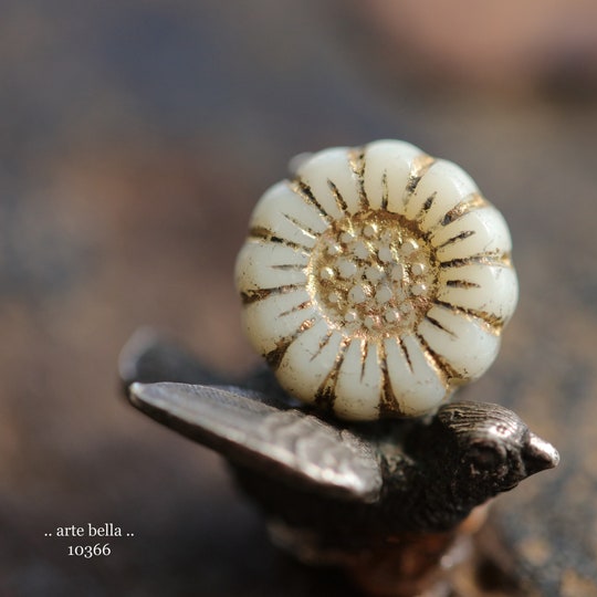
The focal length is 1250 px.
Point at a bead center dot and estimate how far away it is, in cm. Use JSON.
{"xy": [373, 274], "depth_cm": 5.5}
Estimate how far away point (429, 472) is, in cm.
5.7
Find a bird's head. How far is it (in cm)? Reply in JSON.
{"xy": [486, 450], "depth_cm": 5.4}
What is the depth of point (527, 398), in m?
0.076
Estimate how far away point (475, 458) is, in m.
0.055
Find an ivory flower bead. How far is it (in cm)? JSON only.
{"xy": [377, 280], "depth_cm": 5.5}
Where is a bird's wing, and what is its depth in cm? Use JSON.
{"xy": [266, 436], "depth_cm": 5.0}
